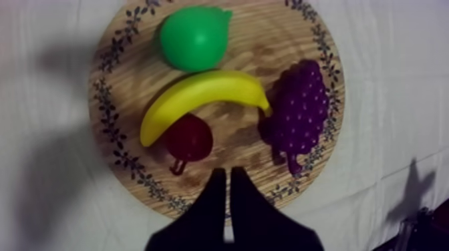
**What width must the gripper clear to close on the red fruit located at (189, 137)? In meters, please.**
About 0.050 m

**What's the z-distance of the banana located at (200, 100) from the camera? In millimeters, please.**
About 263 mm

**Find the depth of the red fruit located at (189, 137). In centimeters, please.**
About 26.3 cm

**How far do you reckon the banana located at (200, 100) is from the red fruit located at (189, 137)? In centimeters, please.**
About 3.9 cm

